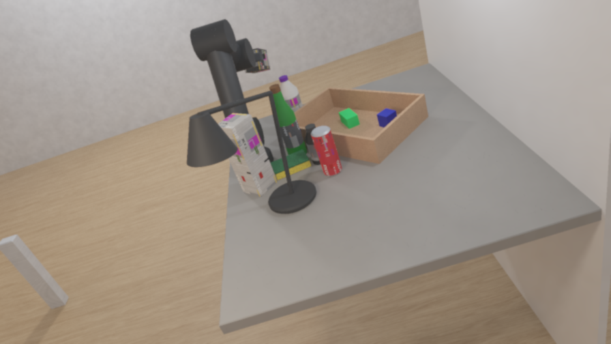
From the viewpoint of this shot, is pixel 428,134 under 2 feet away?
1: No
2: Yes
Answer:
1
Give me the depth of the block at 349,118.
1: 3 feet
2: 5 feet
3: 2 feet
4: 8 feet
Answer:
2
camera to the box at 249,155 distance pls
1: 2 feet
2: 4 feet
Answer:
2
Pixel 425,84 is less than 3 feet from camera, true?
1: No
2: Yes
Answer:
1
Estimate depth: the sponge at 294,164.
1: 4 feet
2: 15 feet
3: 8 feet
4: 2 feet
Answer:
1
Pixel 195,181 or pixel 400,115: which one is nearer the camera?
1: pixel 400,115
2: pixel 195,181
Answer:
1
What's the camera's distance to the bottle at 288,123?
1: 8 feet
2: 4 feet
Answer:
2
